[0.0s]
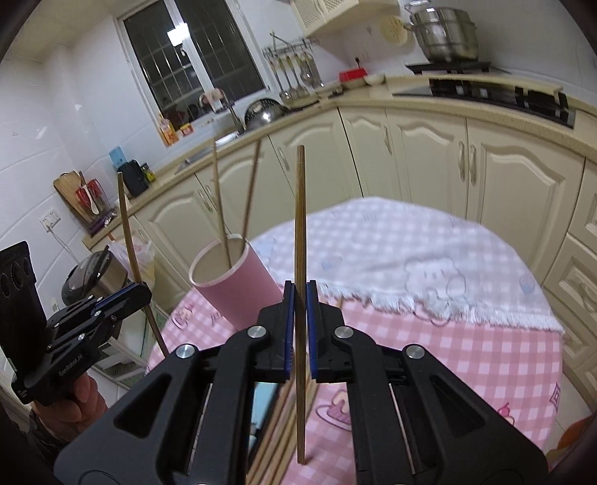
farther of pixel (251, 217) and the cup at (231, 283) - Pixel (251, 217)
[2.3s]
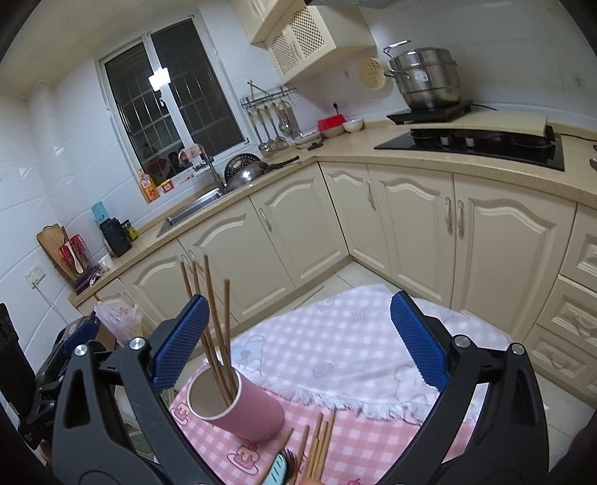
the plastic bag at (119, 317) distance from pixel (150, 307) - 0.21 m
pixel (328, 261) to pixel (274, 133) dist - 1.03 m
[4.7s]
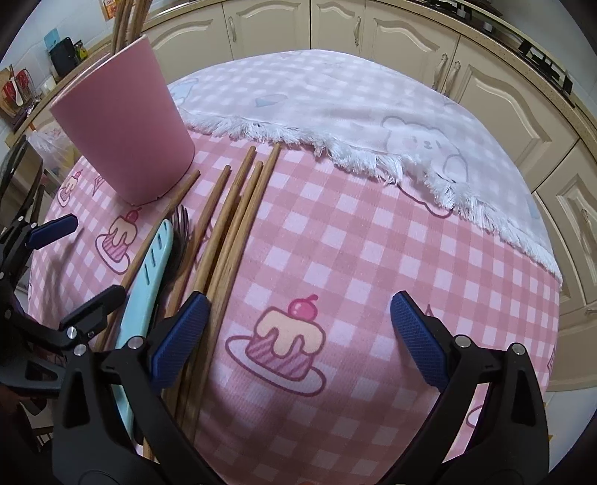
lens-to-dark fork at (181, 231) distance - 0.13 m
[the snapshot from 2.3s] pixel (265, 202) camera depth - 1.18 m
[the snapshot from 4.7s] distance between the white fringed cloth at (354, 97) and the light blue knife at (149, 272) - 0.22 m
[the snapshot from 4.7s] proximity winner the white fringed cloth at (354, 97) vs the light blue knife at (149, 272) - The light blue knife
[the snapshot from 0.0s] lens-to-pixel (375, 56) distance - 1.26 m
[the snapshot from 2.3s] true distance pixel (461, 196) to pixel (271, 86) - 1.56 m
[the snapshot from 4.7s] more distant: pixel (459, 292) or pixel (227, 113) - Pixel (227, 113)
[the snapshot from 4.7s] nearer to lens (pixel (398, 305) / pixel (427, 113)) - Pixel (398, 305)
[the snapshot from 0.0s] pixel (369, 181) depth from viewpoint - 1.32 m
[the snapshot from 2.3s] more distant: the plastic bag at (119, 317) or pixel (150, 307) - Pixel (150, 307)
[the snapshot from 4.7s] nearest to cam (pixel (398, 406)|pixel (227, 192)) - Pixel (398, 406)
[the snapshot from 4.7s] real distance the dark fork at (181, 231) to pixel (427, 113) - 0.24 m
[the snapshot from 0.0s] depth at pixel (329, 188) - 1.39 m
